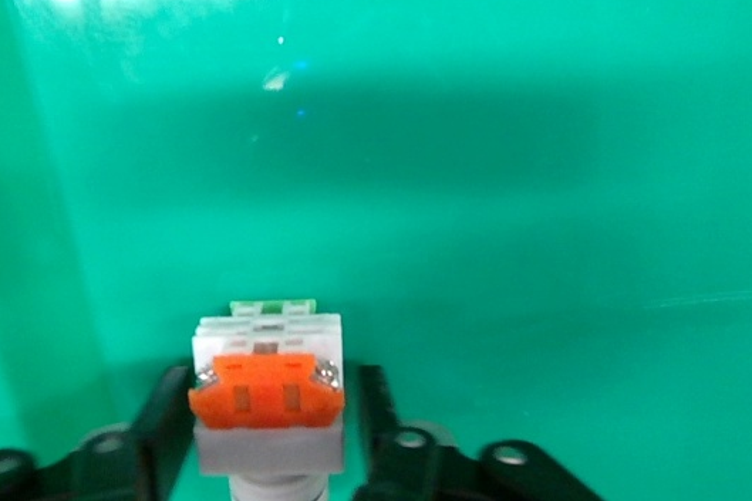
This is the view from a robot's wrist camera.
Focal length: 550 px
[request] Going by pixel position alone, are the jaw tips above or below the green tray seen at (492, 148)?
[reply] In the image, the jaw tips are below the green tray seen at (492, 148).
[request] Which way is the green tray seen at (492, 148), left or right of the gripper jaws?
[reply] The answer is right.
